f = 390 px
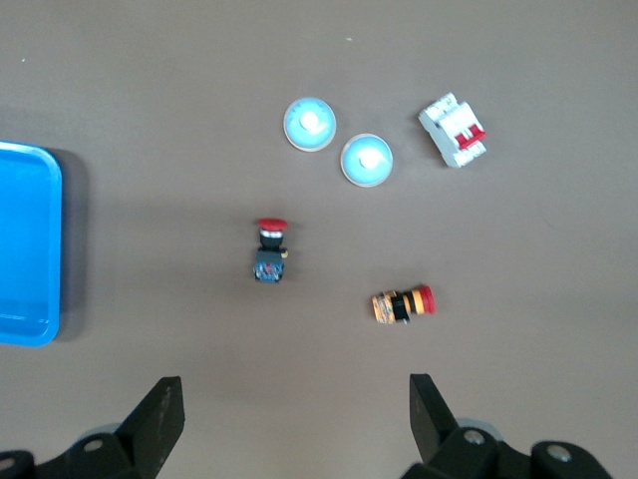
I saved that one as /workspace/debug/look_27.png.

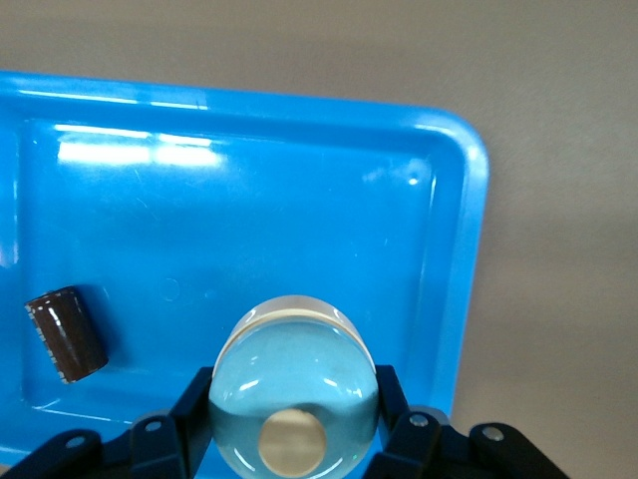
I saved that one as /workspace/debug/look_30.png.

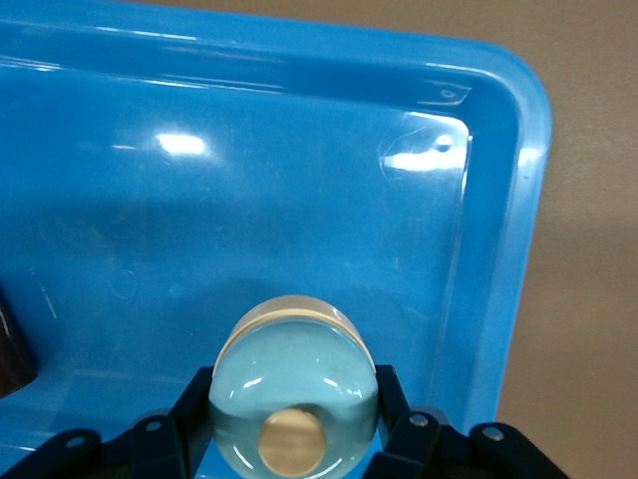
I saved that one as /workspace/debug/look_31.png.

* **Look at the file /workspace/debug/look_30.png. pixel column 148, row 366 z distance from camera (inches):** 11.1
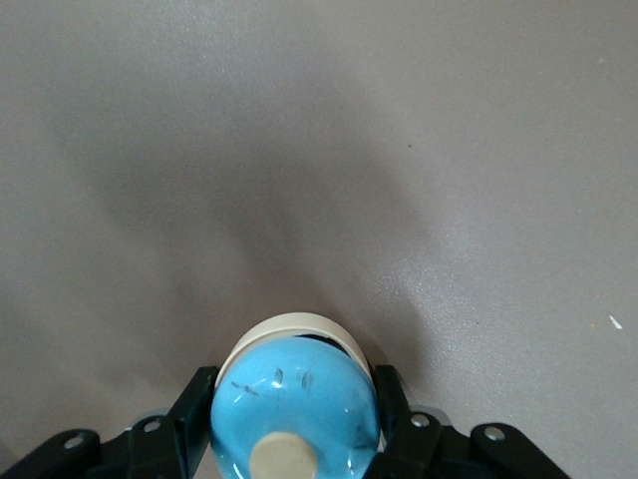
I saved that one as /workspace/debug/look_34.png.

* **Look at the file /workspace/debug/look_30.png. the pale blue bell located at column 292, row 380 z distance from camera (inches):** 4.6
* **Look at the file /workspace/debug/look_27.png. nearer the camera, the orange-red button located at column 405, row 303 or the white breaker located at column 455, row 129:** white breaker
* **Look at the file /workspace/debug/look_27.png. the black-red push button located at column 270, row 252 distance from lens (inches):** 19.0
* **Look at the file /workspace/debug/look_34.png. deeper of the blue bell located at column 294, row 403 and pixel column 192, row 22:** pixel column 192, row 22
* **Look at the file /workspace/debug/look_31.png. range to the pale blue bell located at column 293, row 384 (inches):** 4.5
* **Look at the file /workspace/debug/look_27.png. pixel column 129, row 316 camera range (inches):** 20.8
